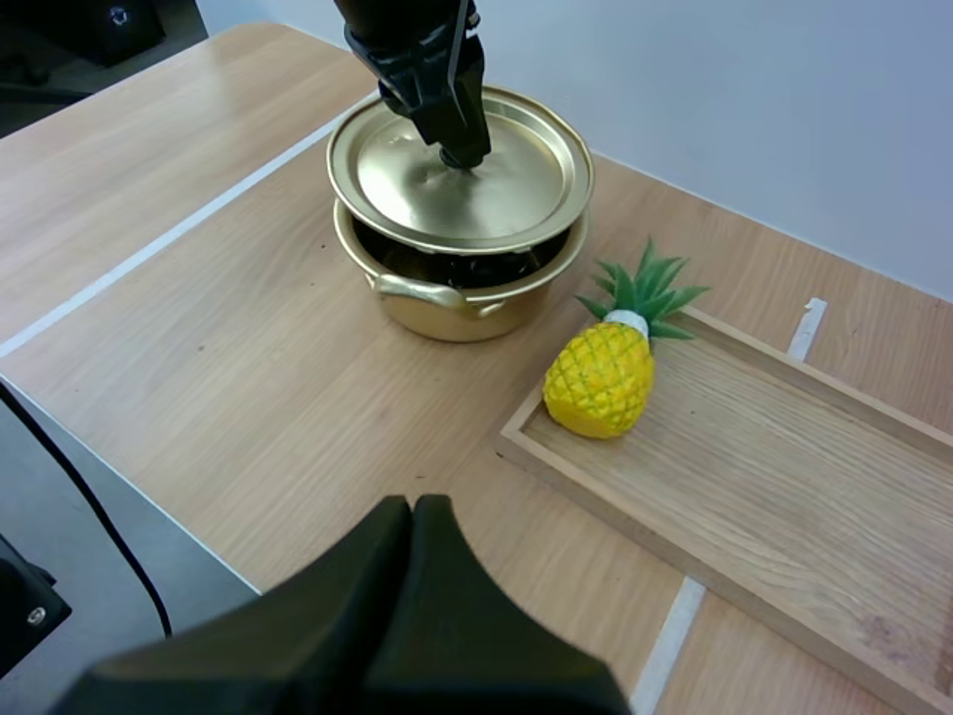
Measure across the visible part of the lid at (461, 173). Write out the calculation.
Physical span ~ 16.8 cm
Endpoints: (334, 187), (591, 159)
Apparent span = sqrt((591 - 334)**2 + (187 - 159)**2) = 259 px
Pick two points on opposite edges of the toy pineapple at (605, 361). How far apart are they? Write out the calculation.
Physical span ~ 12.3 cm
Endpoints: (564, 424), (673, 257)
Apparent span = sqrt((673 - 564)**2 + (424 - 257)**2) = 199 px
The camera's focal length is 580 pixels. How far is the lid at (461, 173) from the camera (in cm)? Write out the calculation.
Distance = focal length * physical span / apparent span = 580 * 16.8 / 259 = 37.6 cm
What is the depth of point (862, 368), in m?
0.402
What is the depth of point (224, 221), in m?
0.466
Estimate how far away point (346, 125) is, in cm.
36.9
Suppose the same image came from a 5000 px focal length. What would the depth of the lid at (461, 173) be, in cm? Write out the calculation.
Distance = focal length * physical span / apparent span = 5000 * 16.8 / 259 = 324.3 cm
